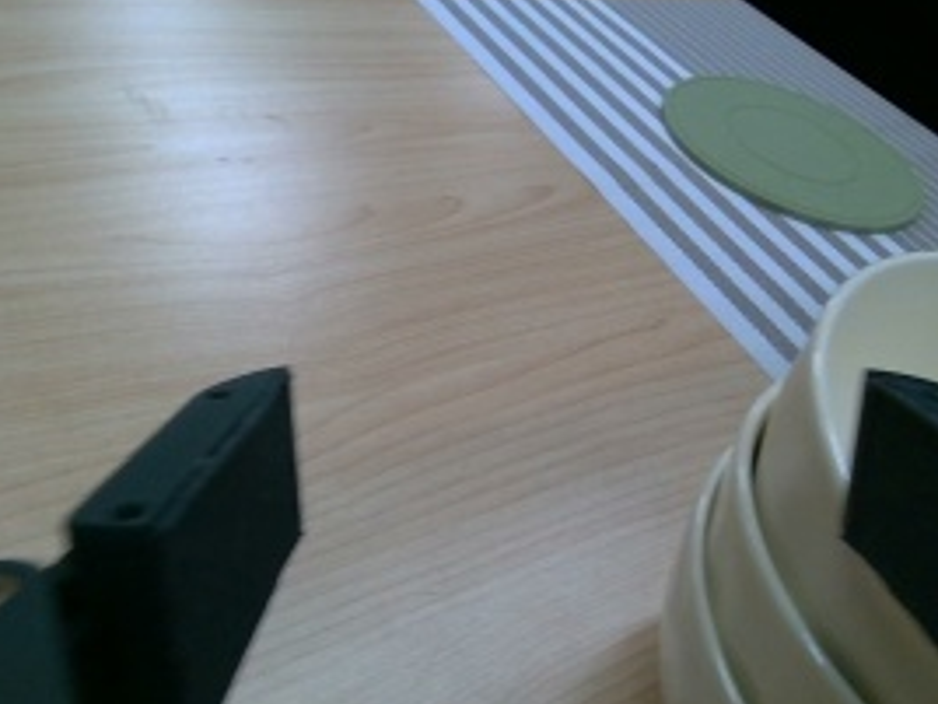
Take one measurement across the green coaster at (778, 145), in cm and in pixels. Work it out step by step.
Physical size ~ 15.6 cm
Opposite edges: (667, 103), (921, 204)
Size in pixels = sqrt((921 - 667)**2 + (204 - 103)**2) = 273 px
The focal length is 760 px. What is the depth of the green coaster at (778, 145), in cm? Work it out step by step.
Distance = focal length * physical size / size in pixels = 760 * 15.6 / 273 = 43.4 cm
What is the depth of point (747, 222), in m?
0.381
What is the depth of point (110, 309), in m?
0.249
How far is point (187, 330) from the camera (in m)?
0.251
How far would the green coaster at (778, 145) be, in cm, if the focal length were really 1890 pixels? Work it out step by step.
Distance = focal length * physical size / size in pixels = 1890 * 15.6 / 273 = 108.0 cm
